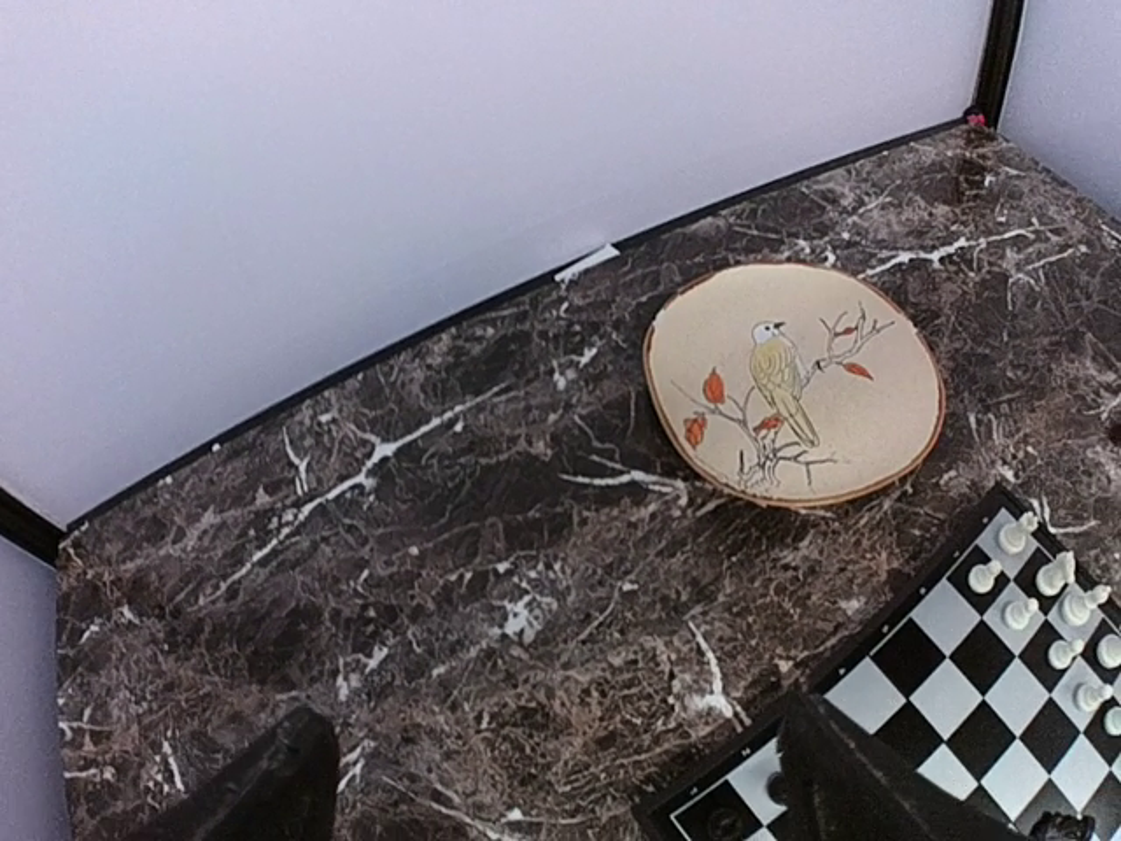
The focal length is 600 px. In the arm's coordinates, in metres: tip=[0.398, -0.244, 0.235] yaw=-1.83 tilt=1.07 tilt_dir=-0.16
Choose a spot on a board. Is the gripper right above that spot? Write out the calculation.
Board: pixel (964, 692)
Where the gripper would land: (632, 786)
Error right in the image ≈ 0.177 m
Error up in the image ≈ 0.019 m
Image right, in the arm's axes = (cos(yaw), sin(yaw)) = (cos(-1.83), sin(-1.83)) = (-0.256, -0.967)
Image up, in the arm's axes = (-sin(yaw), cos(yaw)) = (0.967, -0.256)
Move = error right × image right + error up × image up = 0.177 × (-0.256, -0.967) + 0.019 × (0.967, -0.256) = (-0.027, -0.176) m
Goal = tip + move = (0.398, -0.244) + (-0.027, -0.176) = (0.371, -0.420) m
Distance to move = √((-0.027)² + (-0.176)²) = 0.178 m
Lined up (within 0.02 m)? 0.178 ≥ 0.02, so no
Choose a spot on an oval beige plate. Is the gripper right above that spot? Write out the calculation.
Oval beige plate: pixel (796, 384)
Where the gripper would land: (632, 786)
Error right in the image ≈ 0.125 m
Error up in the image ≈ 0.229 m
Image right, in the arm's axes = (cos(yaw), sin(yaw)) = (cos(-1.83), sin(-1.83)) = (-0.256, -0.967)
Image up, in the arm's axes = (-sin(yaw), cos(yaw)) = (0.967, -0.256)
Move = error right × image right + error up × image up = 0.125 × (-0.256, -0.967) + 0.229 × (0.967, -0.256) = (0.189, -0.179) m
Goal = tip + move = (0.398, -0.244) + (0.189, -0.179) = (0.587, -0.423) m
Distance to move = √(0.189² + (-0.179)²) = 0.260 m
Lined up (within 0.02 m)? 0.260 ≥ 0.02, so no
